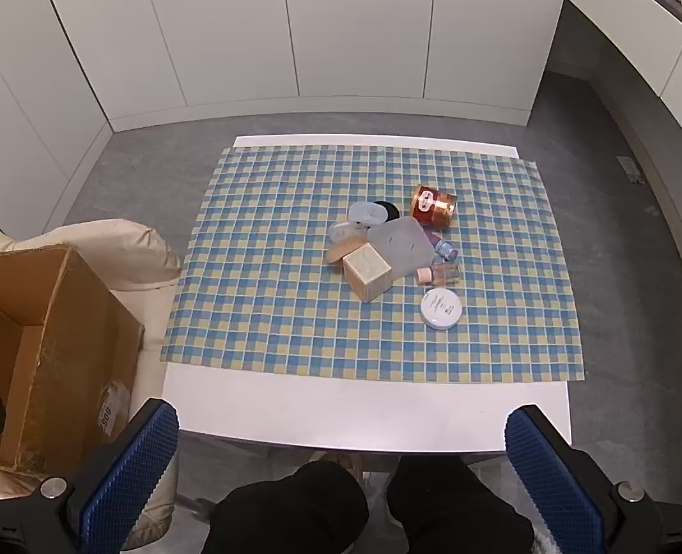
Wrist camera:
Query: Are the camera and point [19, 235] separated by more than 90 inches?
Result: no
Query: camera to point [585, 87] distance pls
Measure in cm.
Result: 172 centimeters
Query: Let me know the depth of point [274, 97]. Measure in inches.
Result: 56 inches
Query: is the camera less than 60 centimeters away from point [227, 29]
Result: no
